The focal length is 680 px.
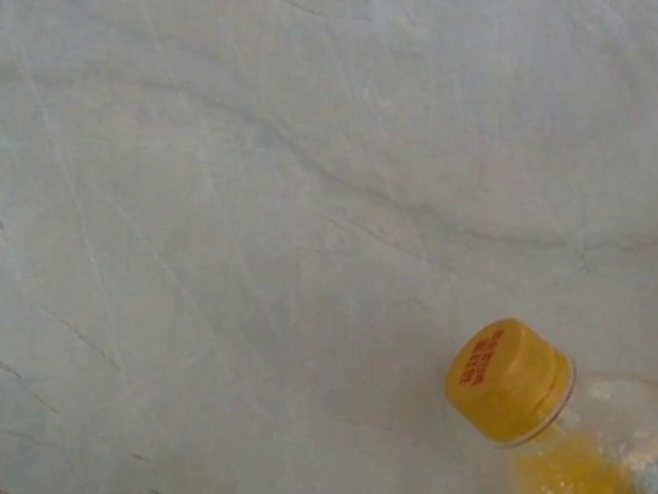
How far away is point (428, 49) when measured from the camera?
0.24 metres

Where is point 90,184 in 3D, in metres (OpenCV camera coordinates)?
(-0.063, -0.017, 0.179)

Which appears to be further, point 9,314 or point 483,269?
point 483,269

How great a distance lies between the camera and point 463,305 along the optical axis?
0.23 meters

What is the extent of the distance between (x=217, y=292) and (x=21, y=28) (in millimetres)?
88

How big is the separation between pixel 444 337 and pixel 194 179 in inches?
3.64

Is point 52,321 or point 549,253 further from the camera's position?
point 549,253

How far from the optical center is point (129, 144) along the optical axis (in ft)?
0.61

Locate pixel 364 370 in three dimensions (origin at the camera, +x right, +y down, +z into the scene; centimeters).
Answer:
(1.0, 3.7, 20.2)

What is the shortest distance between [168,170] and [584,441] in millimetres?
134

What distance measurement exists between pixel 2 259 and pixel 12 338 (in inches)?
0.79

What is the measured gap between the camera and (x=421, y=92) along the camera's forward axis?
9.35 inches

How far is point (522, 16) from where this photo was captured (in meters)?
0.27

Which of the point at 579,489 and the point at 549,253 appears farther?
the point at 549,253

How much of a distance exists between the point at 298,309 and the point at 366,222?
37mm

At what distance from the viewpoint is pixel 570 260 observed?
251 millimetres

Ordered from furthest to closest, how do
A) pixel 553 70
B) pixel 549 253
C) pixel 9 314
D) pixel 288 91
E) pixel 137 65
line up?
1. pixel 553 70
2. pixel 549 253
3. pixel 288 91
4. pixel 137 65
5. pixel 9 314

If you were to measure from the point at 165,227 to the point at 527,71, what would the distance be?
156mm

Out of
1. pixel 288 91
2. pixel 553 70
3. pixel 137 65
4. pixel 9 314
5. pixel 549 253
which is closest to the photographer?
pixel 9 314

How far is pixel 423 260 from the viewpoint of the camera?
22.1 cm

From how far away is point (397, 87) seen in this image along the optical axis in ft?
0.77

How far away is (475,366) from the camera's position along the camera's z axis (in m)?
0.19

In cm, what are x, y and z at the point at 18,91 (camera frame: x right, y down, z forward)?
(-8.1, -4.1, 17.6)
